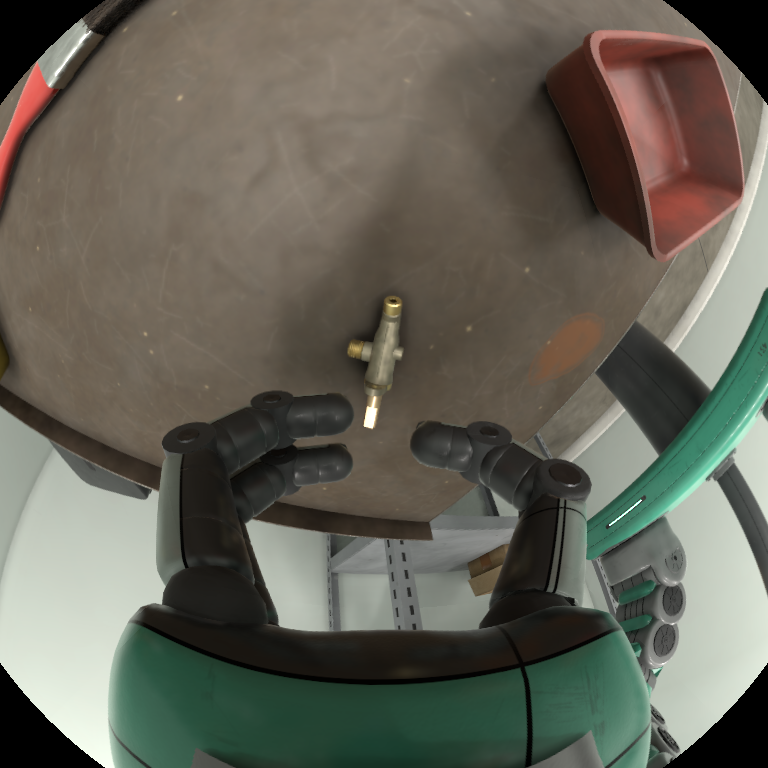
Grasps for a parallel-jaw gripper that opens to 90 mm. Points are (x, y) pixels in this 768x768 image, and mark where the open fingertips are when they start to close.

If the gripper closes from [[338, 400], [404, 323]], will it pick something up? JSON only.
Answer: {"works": false, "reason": "slips"}

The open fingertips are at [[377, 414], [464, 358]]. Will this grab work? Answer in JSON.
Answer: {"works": false, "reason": "misses"}

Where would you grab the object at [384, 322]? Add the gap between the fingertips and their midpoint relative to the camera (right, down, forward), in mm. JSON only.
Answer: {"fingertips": [[342, 385], [436, 319]], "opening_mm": 63, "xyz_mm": [2, -16, 150]}

